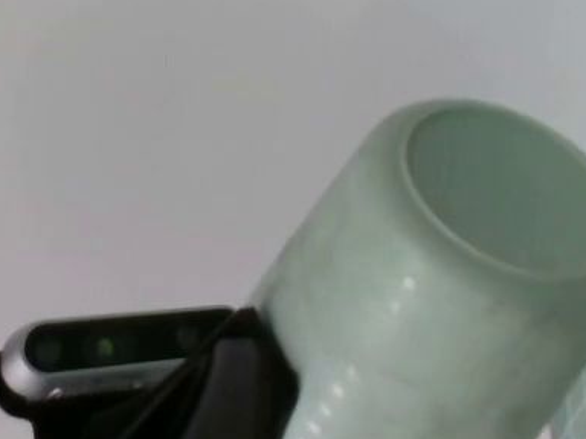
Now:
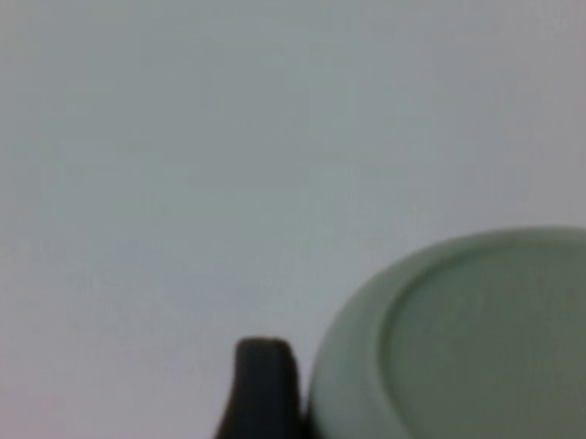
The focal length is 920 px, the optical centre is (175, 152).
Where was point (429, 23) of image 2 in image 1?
out of view
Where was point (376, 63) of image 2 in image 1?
out of view
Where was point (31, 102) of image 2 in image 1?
out of view
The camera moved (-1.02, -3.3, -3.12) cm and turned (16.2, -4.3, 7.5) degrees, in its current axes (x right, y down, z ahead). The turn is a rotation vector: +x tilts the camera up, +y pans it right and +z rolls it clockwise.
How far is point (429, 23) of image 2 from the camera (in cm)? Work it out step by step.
In image 1: out of view, so can't triangulate
Depth by eye: about 42.0 cm
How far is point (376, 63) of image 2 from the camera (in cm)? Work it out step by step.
In image 1: out of view, so can't triangulate
Depth by eye: about 42.3 cm
